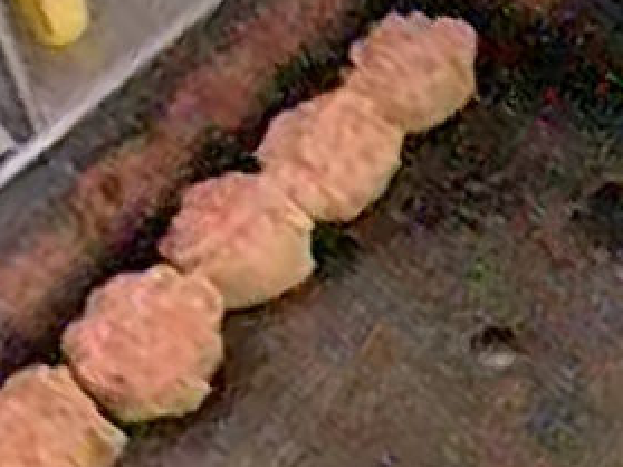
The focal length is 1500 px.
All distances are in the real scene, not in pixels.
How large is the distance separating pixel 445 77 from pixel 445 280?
74 millimetres

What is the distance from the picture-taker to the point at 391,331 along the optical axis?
0.459 metres

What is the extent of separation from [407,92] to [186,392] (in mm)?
130

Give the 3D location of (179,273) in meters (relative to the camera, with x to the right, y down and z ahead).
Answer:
(-0.039, 0.012, 0.454)

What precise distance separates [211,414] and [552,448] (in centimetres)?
10.0

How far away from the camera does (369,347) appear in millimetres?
456

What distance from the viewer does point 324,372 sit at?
45.0 centimetres

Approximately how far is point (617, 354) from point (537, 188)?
0.066 metres

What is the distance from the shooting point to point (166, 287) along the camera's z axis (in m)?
0.449

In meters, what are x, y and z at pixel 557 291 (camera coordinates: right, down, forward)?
(0.077, 0.018, 0.465)

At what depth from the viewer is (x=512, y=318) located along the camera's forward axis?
461 millimetres

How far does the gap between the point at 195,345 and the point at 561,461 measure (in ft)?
0.366

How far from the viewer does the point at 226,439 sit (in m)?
0.434

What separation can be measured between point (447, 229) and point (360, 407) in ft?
0.239

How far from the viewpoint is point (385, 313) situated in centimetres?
46.4

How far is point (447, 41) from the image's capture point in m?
0.509

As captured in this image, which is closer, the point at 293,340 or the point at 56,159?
the point at 56,159

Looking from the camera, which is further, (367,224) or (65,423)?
(367,224)

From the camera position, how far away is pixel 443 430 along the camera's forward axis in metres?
0.437

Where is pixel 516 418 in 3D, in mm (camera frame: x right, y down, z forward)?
(60, 55, 438)

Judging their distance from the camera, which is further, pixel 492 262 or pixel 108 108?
pixel 492 262
